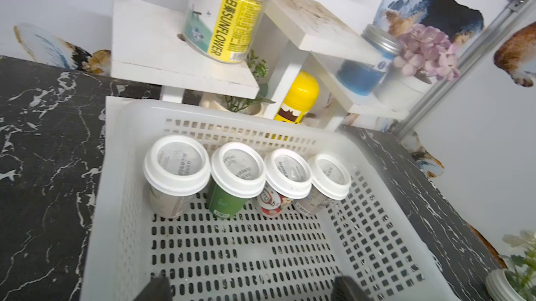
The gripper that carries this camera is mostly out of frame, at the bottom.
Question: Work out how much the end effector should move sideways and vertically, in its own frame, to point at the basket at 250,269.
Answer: 4 mm left, 177 mm down

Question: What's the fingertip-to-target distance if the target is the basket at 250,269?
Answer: approximately 232 mm

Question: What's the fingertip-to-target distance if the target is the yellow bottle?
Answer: approximately 367 mm

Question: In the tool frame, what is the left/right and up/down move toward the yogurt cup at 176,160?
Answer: 87 mm left, 57 mm down

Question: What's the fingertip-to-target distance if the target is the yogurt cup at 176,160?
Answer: approximately 214 mm

